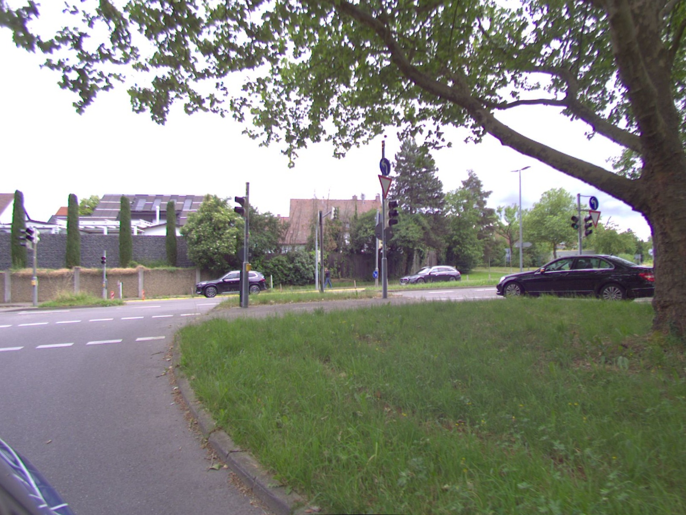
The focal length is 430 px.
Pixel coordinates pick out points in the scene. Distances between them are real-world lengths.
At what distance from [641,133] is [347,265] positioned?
37.8 m

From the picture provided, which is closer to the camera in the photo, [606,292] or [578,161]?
[578,161]

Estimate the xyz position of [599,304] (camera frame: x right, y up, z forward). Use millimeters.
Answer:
(5508, -974, 8942)

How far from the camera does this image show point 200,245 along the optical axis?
33.8 metres

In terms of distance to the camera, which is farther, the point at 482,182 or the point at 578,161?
the point at 482,182

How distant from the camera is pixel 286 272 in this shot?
3779cm

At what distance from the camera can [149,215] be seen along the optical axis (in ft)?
188

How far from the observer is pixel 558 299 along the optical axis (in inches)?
385

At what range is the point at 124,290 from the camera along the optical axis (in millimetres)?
32875

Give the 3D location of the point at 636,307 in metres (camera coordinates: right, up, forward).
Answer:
(5.93, -0.98, 8.36)

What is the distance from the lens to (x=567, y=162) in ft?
19.7

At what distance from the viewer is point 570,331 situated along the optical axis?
652cm

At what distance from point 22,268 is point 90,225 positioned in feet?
57.4

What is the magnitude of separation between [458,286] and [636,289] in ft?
51.9

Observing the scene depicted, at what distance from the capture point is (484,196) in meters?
63.8

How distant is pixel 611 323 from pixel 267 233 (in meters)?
31.5

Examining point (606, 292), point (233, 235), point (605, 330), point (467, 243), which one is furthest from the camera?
point (467, 243)

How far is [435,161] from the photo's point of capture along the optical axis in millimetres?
7796

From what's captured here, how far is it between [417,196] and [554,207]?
33.3 metres

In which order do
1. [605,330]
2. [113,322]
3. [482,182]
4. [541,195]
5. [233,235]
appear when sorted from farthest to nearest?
[541,195] > [482,182] > [233,235] > [113,322] > [605,330]

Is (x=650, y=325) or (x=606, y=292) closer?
(x=650, y=325)

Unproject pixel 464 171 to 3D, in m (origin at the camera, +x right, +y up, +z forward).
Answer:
(18.75, 12.85, 64.66)

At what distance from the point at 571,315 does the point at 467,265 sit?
50.5 metres
